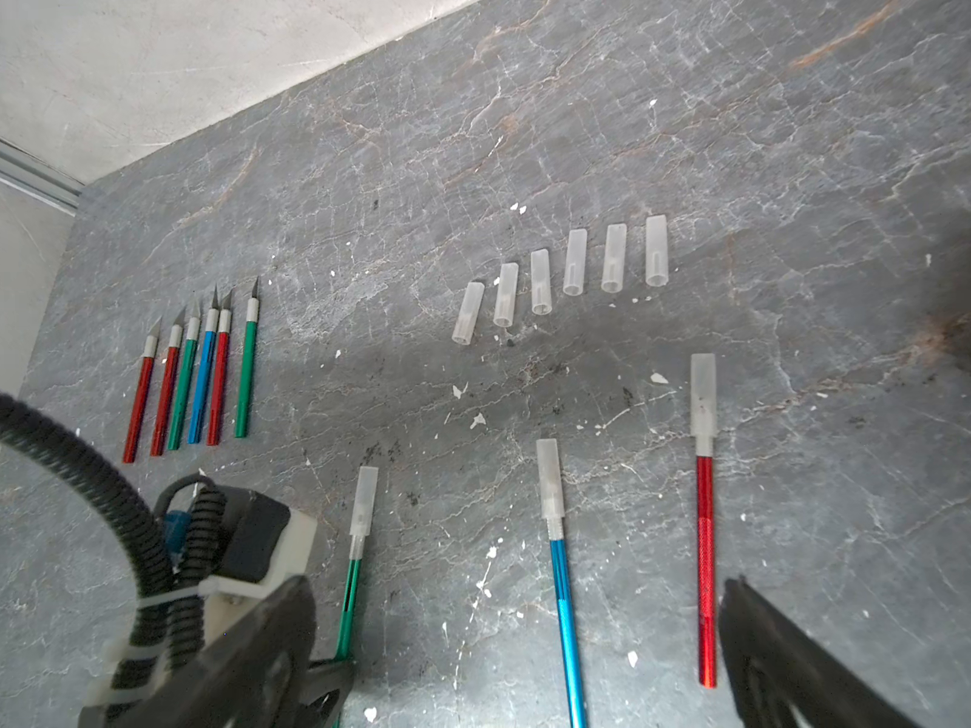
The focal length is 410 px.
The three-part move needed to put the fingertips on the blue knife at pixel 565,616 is 0.022 meters to the right, 0.111 meters down and 0.070 meters forward.
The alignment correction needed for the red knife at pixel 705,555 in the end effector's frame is 0.088 meters to the right and 0.076 meters down.
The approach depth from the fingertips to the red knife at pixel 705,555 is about 0.075 meters.
